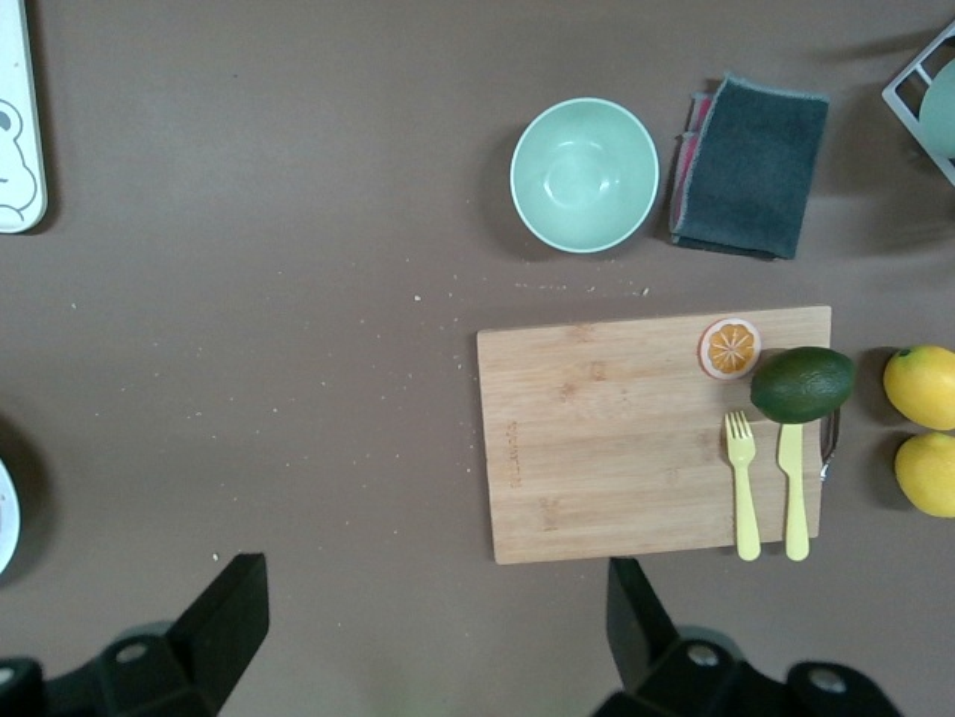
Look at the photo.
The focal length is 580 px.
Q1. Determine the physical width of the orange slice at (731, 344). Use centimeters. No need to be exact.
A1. 6 cm

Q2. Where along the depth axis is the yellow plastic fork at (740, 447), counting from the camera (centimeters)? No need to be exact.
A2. 55 cm

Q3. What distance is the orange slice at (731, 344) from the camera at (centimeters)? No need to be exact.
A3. 53 cm

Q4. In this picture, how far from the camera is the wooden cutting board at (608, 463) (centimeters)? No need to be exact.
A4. 56 cm

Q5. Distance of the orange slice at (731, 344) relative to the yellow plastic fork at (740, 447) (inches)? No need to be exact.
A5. 4 in

